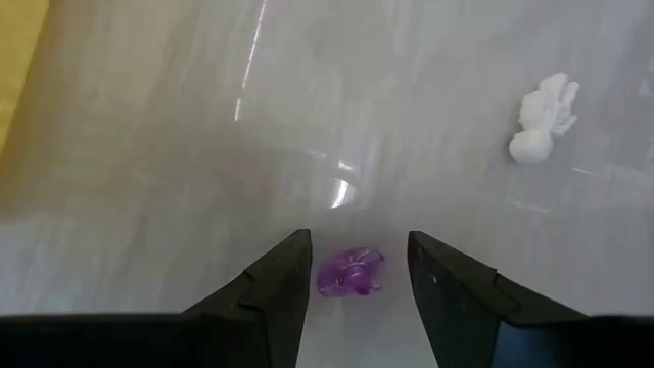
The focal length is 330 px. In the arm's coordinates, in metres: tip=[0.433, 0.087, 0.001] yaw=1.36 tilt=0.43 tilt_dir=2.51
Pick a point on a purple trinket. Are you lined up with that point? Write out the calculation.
Purple trinket: at (348, 275)
Where the gripper would land: (357, 243)
Offset right in the image ≈ -0.004 m
Offset up in the image ≈ -0.010 m
Image right, in the arm's axes = (cos(yaw), sin(yaw)) = (cos(1.36), sin(1.36)) = (0.209, 0.978)
Image up, in the arm's axes = (-sin(yaw), cos(yaw)) = (-0.978, 0.209)
Move = offset right × image right + offset up × image up = -0.004 × (0.209, 0.978) + (-0.010) × (-0.978, 0.209) = (0.009, -0.006) m
Goal = tip + move = (0.433, 0.087) + (0.009, -0.006) = (0.442, 0.081) m
Length of the move = √(0.009² + (-0.006)²) = 0.011 m
Lined up (within 0.02 m)? 0.011 < 0.02, so yes
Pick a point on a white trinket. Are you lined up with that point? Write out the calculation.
White trinket: at (541, 121)
Where the gripper would land: (357, 243)
Offset right in the image ≈ 0.067 m
Offset up in the image ≈ 0.043 m
Image right, in the arm's axes = (cos(yaw), sin(yaw)) = (cos(1.36), sin(1.36)) = (0.209, 0.978)
Image up, in the arm's axes = (-sin(yaw), cos(yaw)) = (-0.978, 0.209)
Move = offset right × image right + offset up × image up = 0.067 × (0.209, 0.978) + 0.043 × (-0.978, 0.209) = (-0.028, 0.075) m
Goal = tip + move = (0.433, 0.087) + (-0.028, 0.075) = (0.405, 0.162) m
Length of the move = √((-0.028)² + 0.075²) = 0.080 m
Lined up (within 0.02 m)? 0.080 ≥ 0.02, so no
